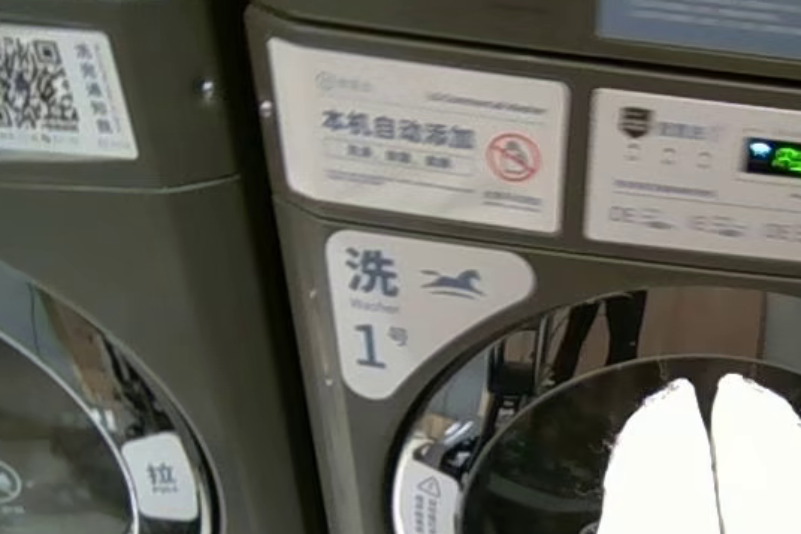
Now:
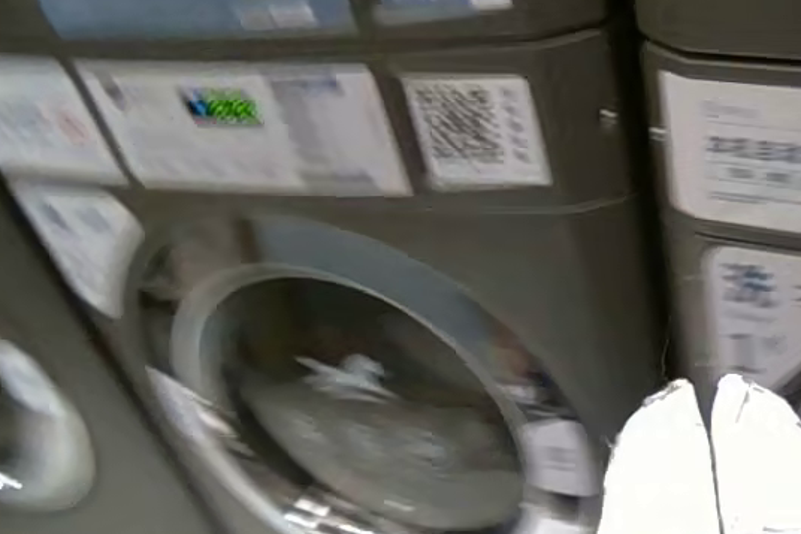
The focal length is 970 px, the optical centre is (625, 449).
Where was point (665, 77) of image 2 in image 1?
[274, 44]
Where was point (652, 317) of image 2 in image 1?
[268, 310]
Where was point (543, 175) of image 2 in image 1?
[130, 148]
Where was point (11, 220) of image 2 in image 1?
out of view
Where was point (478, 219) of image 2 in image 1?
[50, 197]
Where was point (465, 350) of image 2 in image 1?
[37, 356]
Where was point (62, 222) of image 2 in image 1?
out of view
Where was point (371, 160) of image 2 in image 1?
out of view
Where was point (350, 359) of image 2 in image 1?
out of view
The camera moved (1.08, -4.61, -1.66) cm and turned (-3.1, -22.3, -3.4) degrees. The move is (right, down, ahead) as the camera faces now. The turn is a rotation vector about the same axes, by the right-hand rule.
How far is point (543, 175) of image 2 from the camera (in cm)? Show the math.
Same point in image 1: (130, 148)
Lens distortion: small
Without the rotation = (130, 148) rotated by (3.1, 22.3, 3.4) degrees = (558, 108)
Shift in y = 108 - 175 = -67 px
Pixels from centre = 108 - 449 = -341 px
Depth = (focal length · move down - pixels from centre · move ahead) / shift = (970 · (-4.61) - (-341) · (-1.66)) / (-67) = (-4471.7 - 566.06) / (-67) = -5037.76 / (-67) = 75.2 cm
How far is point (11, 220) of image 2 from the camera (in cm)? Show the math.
Same point in image 1: out of view, so can't triangulate
Depth ≈ 104.6 cm
